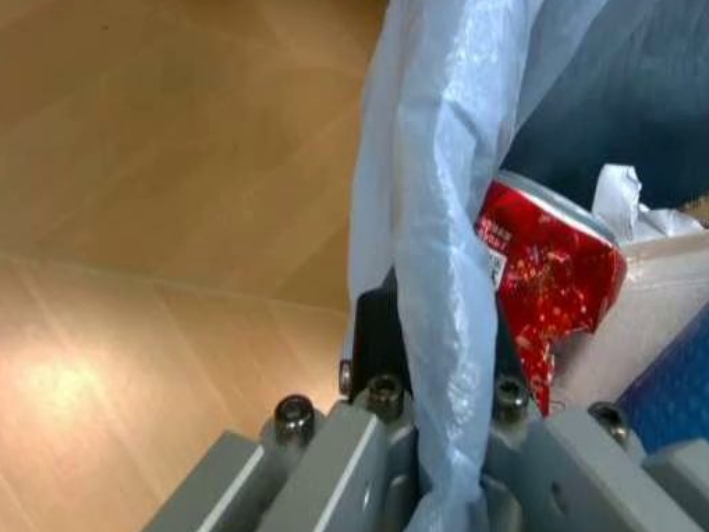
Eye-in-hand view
Question: Roughly how far is point (x=120, y=308) from point (x=4, y=365) in the actual scene? Roughly is fine.
Answer: About 6 in.

Question: In this photo, does point (x=216, y=24) lie less than 90 in from the point the shot was taken from? (Y/N)
Answer: Y.

Question: How far does point (x=312, y=270) lie from the point of view of this shot? Roughly is fine.
Answer: About 34 in.

Question: In the actual world, point (x=216, y=24) is how far from point (x=275, y=386)? Roughly is fine.
Answer: About 22 in.

Question: What's the distance from my viewpoint to point (x=139, y=11)? Roughly is fine.
Answer: About 35 in.

